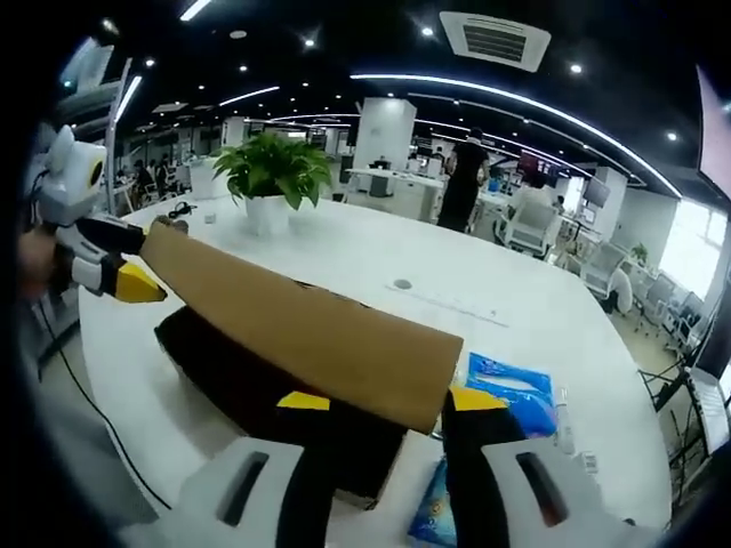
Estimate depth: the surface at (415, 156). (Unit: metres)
~5.347 metres
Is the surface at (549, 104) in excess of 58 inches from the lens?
Yes
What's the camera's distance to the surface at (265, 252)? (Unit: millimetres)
~564 millimetres
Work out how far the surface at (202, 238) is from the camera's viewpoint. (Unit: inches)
~23.2 inches
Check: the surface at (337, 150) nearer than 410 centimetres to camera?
No
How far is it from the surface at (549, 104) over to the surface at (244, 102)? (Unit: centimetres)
~653.6 centimetres
